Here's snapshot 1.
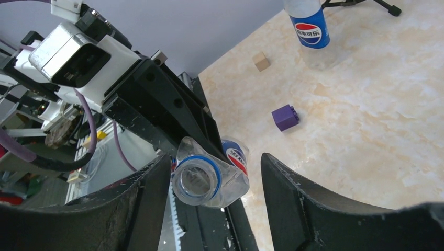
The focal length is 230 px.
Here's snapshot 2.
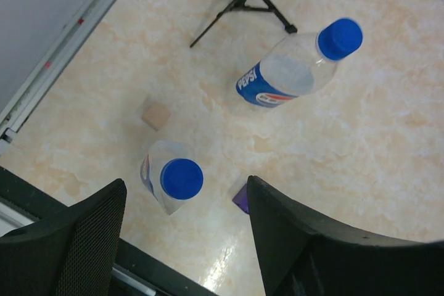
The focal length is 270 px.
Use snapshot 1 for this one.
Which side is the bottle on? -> Right
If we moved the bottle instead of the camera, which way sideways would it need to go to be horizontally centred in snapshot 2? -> Left
